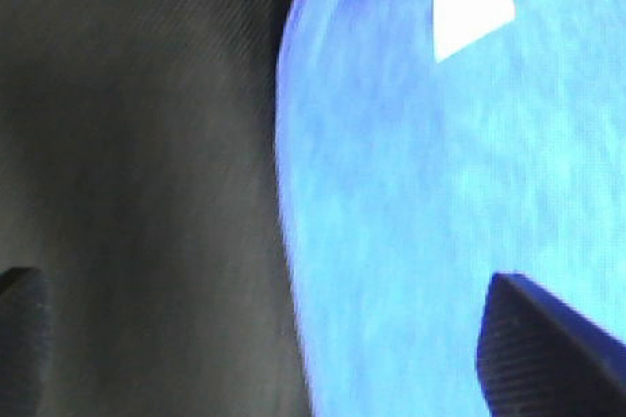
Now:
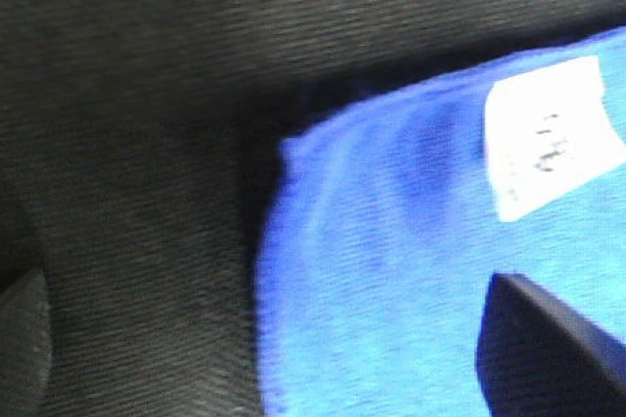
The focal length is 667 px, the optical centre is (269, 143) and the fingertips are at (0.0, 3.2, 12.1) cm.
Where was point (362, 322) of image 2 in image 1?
[346, 125]
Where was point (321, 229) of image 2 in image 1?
[322, 52]
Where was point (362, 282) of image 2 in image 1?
[346, 96]
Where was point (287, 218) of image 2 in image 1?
[299, 34]
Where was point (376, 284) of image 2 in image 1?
[355, 98]
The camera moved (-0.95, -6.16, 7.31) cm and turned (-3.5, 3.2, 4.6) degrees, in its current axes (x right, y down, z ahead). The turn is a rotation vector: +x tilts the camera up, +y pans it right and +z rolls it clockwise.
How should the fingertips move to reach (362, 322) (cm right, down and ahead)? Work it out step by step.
Match in image 1: (346, 125)
Lens distortion: small
With the camera's turn undone = (346, 125) rotated by (3.5, -3.2, -4.6) degrees = (305, 80)
Parallax in y = 80 - 322 = -242 px
Pixels from centre = 80 - 143 = -63 px
Depth = (focal length * move down - pixels from centre * move ahead) / parallax = (667 * (-6.16) - (-63) * 7.31) / (-242) = (-4108.72 - (-460.53)) / (-242) = -3648.19 / (-242) = 15.1 cm
Right of the camera = (x - centre x) * depth / focal length = (362 - 269) * 15.1 / 667 = 2.1 cm
Down from the camera = (y - centre y) * depth / focal length = (322 - 143) * 15.1 / 667 = 4.1 cm
From the fingertips = (right, down, depth) - fingertips = (2.1, 4.1, 15.1) - (0.0, 3.2, 12.1) = (2.1, 0.9, 3.0) cm
Would closing now pinch that exact spot? no
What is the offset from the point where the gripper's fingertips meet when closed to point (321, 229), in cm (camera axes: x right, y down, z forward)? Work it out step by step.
Match in image 1: (322, 52)
Lens distortion: small
With the camera's turn undone = (322, 52) rotated by (3.5, -3.2, -4.6) degrees = (276, 8)
Parallax in y = 8 - 229 = -221 px
Pixels from centre = 8 - 143 = -135 px
Depth = (focal length * move down - pixels from centre * move ahead) / parallax = (667 * (-6.16) - (-135) * 7.31) / (-221) = (-4108.72 - (-986.85)) / (-221) = -3121.87 / (-221) = 14.1 cm
Right of the camera = (x - centre x) * depth / focal length = (321 - 269) * 14.1 / 667 = 1.1 cm
Down from the camera = (y - centre y) * depth / focal length = (229 - 143) * 14.1 / 667 = 1.8 cm
From the fingertips = (right, down, depth) - fingertips = (1.1, 1.8, 14.1) - (0.0, 3.2, 12.1) = (1.1, -1.4, 2.0) cm
Would closing now pinch that exact spot? no
